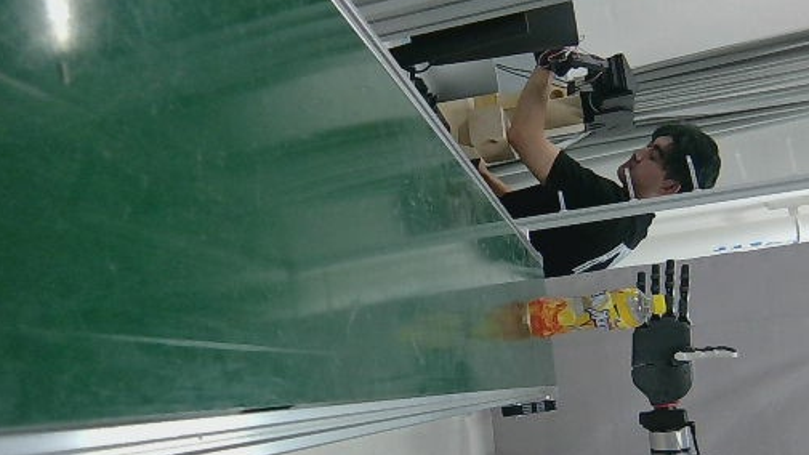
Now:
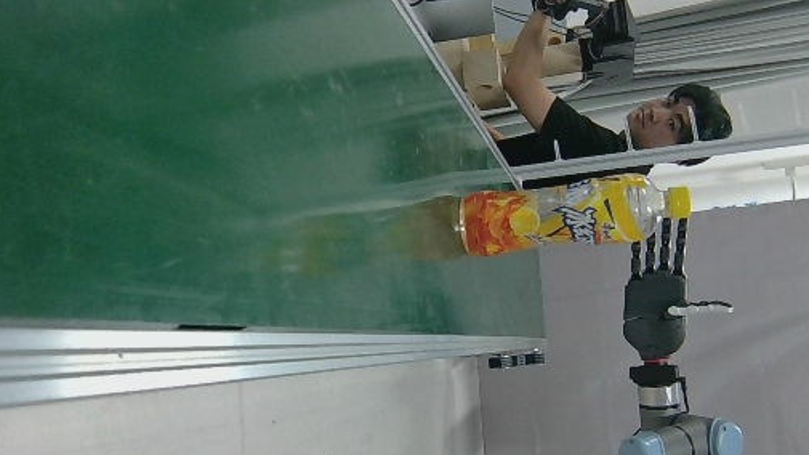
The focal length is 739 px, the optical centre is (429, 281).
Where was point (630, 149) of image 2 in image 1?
[632, 199]
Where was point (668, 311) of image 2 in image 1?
[675, 357]
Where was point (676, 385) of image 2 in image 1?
[686, 429]
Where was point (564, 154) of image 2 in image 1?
[569, 205]
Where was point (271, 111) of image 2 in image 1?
[310, 216]
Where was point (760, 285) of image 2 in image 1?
[764, 328]
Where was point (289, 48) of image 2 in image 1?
[323, 159]
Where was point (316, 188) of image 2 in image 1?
[347, 275]
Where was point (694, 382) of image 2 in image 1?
[703, 425]
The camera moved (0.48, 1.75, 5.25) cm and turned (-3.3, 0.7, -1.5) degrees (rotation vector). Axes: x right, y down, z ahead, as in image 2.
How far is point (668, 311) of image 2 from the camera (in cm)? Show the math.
Same point in image 1: (675, 357)
Lens distortion: small
With the camera's turn undone = (675, 357) rotated by (3.3, -0.7, 1.5) degrees = (662, 320)
Shift in y = 320 - 311 = 9 px, too small to triangulate
Estimated depth ≈ 133.1 cm
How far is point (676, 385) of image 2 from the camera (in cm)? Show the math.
Same point in image 1: (686, 429)
Lens distortion: small
With the camera's turn undone = (686, 429) rotated by (3.3, -0.7, 1.5) degrees = (670, 391)
Shift in x = 670 - 676 = -6 px, too small to triangulate
Estimated depth ≈ 132.5 cm
